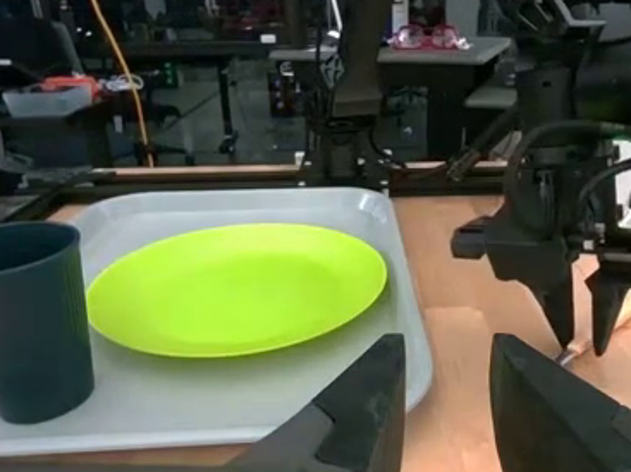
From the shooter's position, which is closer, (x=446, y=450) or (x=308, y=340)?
(x=446, y=450)

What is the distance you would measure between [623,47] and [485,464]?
0.24 metres

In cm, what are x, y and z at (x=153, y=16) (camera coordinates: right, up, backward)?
(-92.4, 127.9, -346.2)

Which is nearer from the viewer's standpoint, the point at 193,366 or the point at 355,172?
the point at 193,366

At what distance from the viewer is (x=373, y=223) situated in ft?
2.06

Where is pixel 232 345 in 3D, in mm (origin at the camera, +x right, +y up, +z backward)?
(-57, -79, -405)

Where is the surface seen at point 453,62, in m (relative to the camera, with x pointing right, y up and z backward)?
(0.270, 0.339, -1.077)

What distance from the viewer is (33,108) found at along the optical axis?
1.96 m

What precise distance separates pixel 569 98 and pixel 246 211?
0.45m

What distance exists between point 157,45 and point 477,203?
3.09 metres

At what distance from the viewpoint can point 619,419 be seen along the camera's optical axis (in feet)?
0.21

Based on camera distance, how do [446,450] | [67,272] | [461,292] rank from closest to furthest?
[446,450]
[67,272]
[461,292]

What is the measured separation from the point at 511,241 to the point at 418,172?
45.2cm

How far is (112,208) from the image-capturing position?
27.41 inches

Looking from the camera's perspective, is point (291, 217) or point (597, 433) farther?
point (291, 217)

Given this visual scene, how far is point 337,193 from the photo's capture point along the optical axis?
27.18 inches

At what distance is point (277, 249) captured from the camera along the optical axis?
0.57 meters

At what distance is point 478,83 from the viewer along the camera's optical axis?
1145 mm

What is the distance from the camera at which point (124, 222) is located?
687 millimetres

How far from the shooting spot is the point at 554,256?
0.31m

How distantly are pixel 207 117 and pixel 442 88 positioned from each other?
2.72 meters

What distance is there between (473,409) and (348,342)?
0.11 m

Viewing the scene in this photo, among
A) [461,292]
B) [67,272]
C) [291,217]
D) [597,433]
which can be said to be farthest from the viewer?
[291,217]
